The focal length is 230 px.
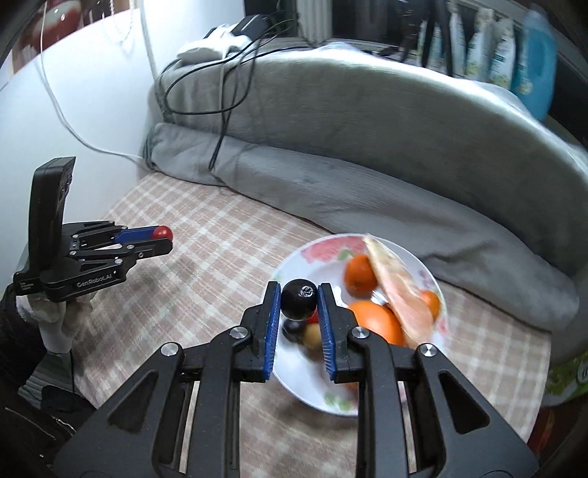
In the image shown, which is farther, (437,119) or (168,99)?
(168,99)

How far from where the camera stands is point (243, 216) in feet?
1.053

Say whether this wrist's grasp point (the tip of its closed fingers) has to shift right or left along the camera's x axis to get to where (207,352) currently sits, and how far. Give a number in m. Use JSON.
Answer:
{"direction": "left", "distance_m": 0.030}

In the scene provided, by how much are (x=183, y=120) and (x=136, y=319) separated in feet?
1.263

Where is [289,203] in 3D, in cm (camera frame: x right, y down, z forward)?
(-0.7, -3.8, 30.1)

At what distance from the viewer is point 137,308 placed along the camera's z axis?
227 millimetres

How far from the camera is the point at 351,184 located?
10.06 inches

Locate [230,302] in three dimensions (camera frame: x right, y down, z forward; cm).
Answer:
(-7.2, 7.8, 23.7)

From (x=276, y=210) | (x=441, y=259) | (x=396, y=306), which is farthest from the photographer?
(x=276, y=210)

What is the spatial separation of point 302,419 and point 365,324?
0.111 m

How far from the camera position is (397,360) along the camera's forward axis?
0.213ft

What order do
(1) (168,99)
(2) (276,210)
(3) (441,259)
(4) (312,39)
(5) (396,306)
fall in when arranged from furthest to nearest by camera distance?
(4) (312,39) → (1) (168,99) → (2) (276,210) → (3) (441,259) → (5) (396,306)

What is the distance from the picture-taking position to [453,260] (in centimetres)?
21.5

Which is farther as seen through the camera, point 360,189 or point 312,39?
point 312,39

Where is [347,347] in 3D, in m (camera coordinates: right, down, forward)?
(0.019, 0.041, 0.073)

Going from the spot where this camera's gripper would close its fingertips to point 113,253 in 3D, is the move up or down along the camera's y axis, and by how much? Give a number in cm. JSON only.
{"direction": "up", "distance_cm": 1.9}

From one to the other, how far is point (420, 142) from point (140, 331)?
1.255ft

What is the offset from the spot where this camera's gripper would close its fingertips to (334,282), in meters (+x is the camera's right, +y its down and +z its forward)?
(0.041, 0.017, 0.106)

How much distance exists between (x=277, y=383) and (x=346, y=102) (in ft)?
0.971

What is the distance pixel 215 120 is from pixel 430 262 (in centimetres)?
39.7

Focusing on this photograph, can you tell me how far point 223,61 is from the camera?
9.94 inches

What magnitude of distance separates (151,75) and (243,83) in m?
0.292

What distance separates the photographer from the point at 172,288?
0.250 meters

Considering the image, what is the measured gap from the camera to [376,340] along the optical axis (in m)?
0.071

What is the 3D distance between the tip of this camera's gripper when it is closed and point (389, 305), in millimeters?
80

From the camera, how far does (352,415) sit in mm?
130
